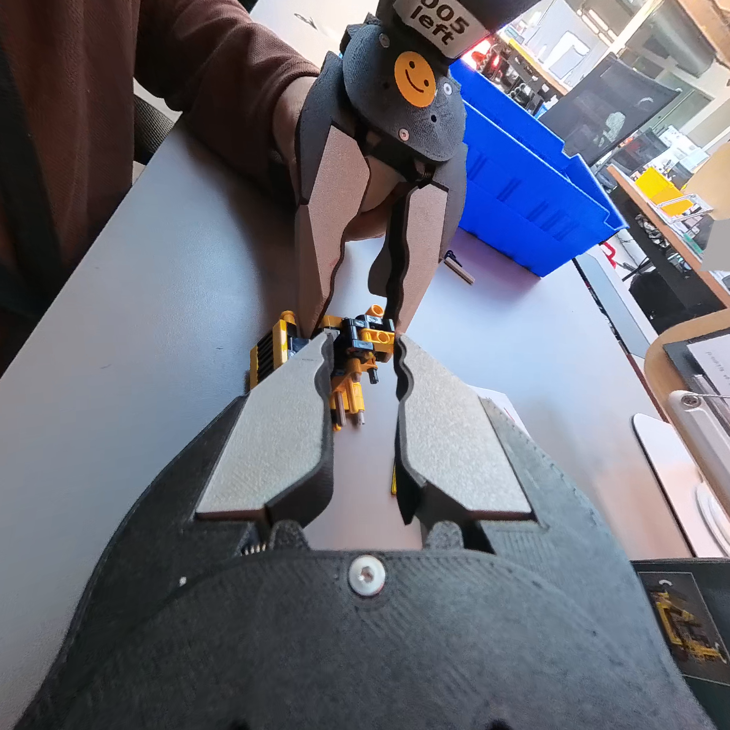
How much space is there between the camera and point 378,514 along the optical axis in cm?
16.3

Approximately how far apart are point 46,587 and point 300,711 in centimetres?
12.1

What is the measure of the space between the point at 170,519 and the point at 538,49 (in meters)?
5.979

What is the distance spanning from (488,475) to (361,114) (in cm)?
16.6

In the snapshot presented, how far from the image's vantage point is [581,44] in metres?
3.707

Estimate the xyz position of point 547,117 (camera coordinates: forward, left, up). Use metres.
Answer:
(1.399, -0.835, 1.131)

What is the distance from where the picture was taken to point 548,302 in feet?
1.330

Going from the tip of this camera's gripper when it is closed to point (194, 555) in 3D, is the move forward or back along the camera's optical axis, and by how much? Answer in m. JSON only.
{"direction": "back", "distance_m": 0.097}

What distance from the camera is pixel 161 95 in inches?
9.85

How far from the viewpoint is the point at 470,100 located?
41.9 centimetres

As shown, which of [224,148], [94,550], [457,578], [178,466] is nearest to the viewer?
[457,578]

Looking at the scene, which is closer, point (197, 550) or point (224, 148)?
point (197, 550)

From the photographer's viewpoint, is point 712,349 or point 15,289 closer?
point 15,289

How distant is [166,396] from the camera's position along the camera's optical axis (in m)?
0.146

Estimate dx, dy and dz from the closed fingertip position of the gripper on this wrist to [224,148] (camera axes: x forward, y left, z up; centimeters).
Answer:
(8.9, 11.0, 15.7)

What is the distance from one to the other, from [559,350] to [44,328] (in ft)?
1.399

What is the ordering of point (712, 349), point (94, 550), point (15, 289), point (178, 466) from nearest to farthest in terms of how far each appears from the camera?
point (178, 466)
point (94, 550)
point (15, 289)
point (712, 349)

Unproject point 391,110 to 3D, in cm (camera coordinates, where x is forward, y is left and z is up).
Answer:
(15.2, -1.3, 12.6)

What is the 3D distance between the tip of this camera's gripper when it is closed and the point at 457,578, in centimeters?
11.5

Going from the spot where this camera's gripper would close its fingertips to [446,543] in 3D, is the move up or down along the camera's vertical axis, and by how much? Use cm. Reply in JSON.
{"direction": "down", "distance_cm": 4.7}

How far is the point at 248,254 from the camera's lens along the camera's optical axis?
0.697 feet

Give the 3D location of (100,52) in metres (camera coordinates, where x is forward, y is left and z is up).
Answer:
(0.151, 0.130, 0.154)

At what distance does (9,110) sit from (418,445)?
17.7 cm

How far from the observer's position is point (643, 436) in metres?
0.333

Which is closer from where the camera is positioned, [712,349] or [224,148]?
[224,148]

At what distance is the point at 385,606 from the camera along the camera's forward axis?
46 millimetres

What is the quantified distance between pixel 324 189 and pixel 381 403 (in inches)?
4.94
